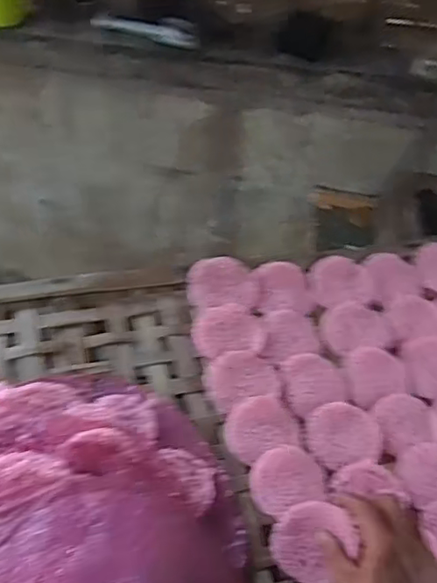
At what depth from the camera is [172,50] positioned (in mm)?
1334

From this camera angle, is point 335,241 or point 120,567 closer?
point 120,567

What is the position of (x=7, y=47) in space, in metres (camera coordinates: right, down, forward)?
(-0.419, -0.463, 1.309)

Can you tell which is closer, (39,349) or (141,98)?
(39,349)

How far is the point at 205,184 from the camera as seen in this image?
145.1 cm

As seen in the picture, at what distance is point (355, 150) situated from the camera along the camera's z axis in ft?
4.24

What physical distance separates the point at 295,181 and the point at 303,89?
0.18 m

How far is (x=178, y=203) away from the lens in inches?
57.81

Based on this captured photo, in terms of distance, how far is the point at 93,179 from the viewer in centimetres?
145.5

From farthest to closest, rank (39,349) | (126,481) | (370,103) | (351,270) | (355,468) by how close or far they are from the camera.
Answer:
(370,103)
(351,270)
(39,349)
(355,468)
(126,481)

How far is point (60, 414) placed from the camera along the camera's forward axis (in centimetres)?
58.0

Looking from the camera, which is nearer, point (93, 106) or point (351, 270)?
point (351, 270)

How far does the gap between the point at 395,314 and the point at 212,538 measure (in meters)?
0.37

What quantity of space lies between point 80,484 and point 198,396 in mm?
166

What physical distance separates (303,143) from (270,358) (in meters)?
0.75

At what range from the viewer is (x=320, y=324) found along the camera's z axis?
2.319 feet

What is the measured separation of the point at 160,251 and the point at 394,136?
59.9cm

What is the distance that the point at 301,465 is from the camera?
0.58 metres

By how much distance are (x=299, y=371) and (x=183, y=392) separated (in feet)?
0.44

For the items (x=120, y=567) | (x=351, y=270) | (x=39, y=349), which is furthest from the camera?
(x=351, y=270)

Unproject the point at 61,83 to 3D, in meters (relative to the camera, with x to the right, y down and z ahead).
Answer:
(-0.321, -0.406, 1.333)

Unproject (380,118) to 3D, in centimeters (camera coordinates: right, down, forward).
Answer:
(32.3, -32.5, 127.0)

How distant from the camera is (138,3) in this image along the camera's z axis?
1.29m
